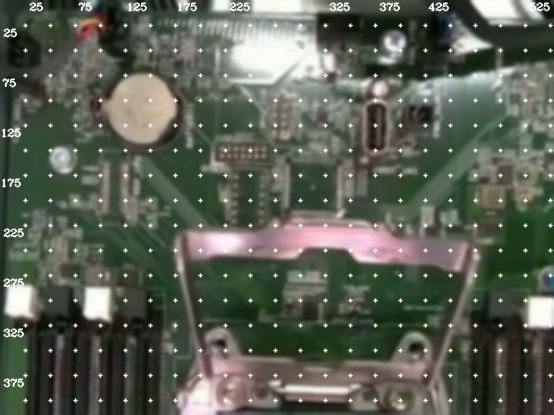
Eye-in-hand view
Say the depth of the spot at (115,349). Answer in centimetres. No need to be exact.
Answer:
Approximately 18 cm.
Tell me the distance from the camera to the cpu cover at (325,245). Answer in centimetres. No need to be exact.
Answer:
18 cm from the camera.
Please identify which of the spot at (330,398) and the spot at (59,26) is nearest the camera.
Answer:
The spot at (330,398) sits closer.
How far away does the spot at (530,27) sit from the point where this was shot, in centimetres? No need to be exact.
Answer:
It's 17 cm away.
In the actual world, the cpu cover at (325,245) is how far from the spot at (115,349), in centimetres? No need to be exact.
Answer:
Roughly 7 cm in a straight line.
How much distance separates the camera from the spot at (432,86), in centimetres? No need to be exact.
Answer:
I'd say 18 cm.
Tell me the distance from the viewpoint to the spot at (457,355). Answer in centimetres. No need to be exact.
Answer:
Its depth is about 17 cm.
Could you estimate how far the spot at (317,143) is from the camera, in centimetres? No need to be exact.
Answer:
18 cm or so.
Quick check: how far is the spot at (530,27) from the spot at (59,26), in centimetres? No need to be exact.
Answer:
Estimated: 13 cm.
